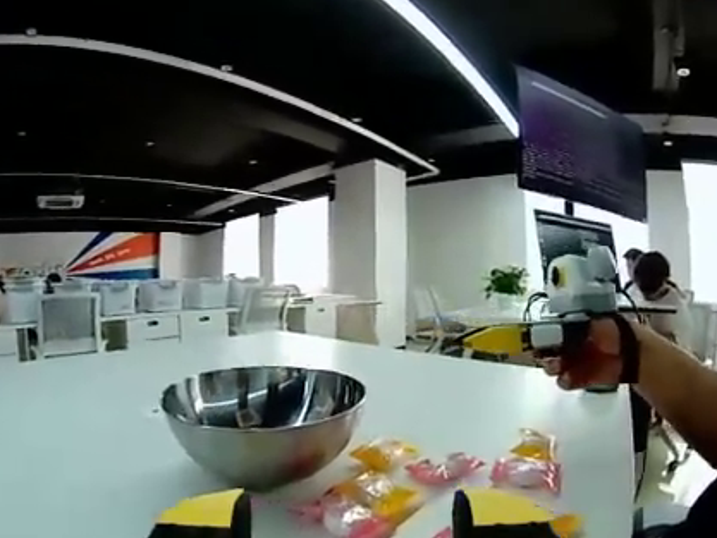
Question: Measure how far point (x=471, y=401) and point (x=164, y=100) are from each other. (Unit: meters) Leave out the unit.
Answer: 3.62

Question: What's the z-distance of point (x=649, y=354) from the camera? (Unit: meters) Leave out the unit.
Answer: 0.29

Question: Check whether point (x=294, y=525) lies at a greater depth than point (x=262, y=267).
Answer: No

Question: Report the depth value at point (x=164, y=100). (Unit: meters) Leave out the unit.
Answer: 2.87

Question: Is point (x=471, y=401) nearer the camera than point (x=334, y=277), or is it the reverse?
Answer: point (x=471, y=401)

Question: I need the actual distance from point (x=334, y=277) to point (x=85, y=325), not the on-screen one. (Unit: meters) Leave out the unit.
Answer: 3.46

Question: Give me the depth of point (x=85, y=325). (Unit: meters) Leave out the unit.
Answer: 1.77

